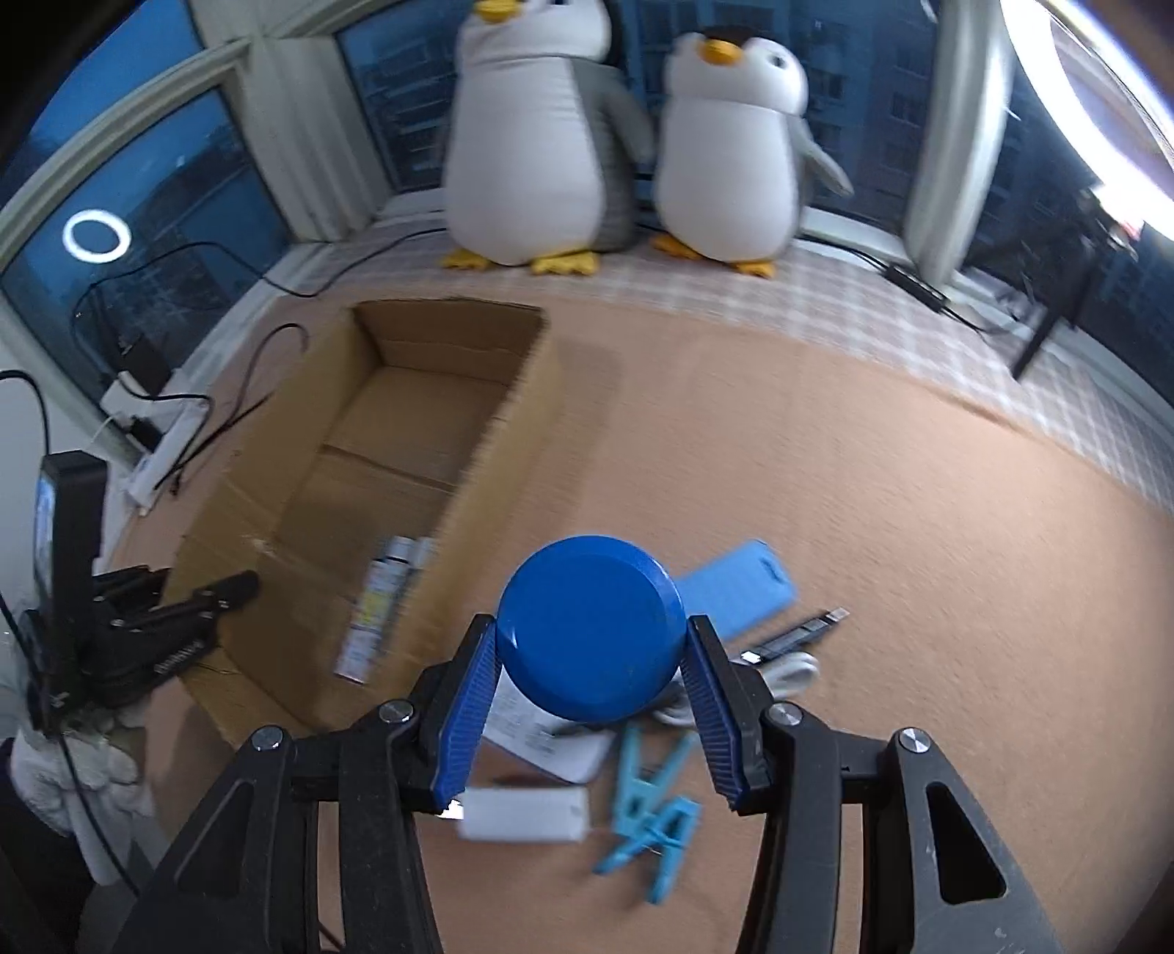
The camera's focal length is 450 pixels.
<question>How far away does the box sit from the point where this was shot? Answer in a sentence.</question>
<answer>It's about 11.1 in away.</answer>
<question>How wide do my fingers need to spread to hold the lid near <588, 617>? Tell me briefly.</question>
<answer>Just about 1.9 in.</answer>
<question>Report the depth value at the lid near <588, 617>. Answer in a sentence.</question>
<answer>It's roughly 4.5 in from the lens.</answer>
